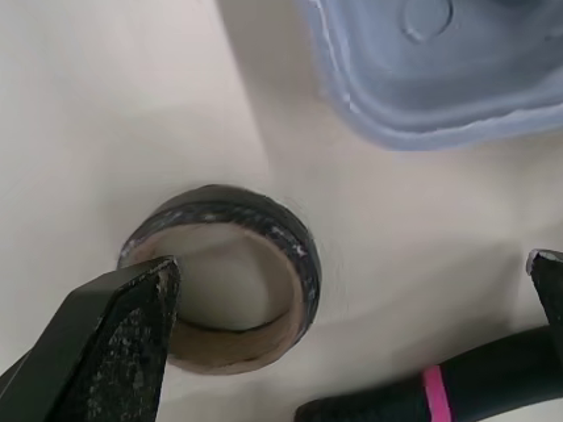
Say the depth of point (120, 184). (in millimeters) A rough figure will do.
106 mm
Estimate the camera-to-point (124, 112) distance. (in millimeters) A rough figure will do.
100 mm
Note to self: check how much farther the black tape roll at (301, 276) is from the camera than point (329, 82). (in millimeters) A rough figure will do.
24 mm
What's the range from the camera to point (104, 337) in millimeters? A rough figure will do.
68 mm
